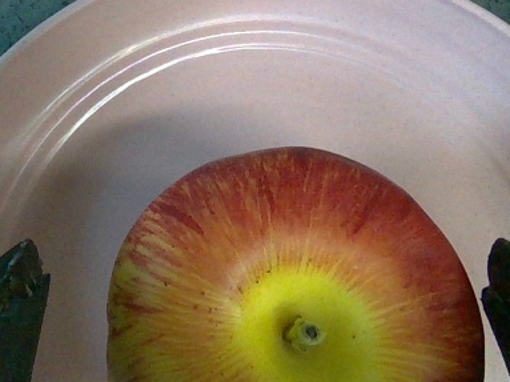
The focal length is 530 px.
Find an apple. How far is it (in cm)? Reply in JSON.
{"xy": [292, 306], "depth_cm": 8.7}
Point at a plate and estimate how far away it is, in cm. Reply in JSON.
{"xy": [200, 60], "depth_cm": 16.8}
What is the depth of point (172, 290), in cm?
8.9
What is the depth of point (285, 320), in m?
0.087
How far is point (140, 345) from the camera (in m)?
0.088
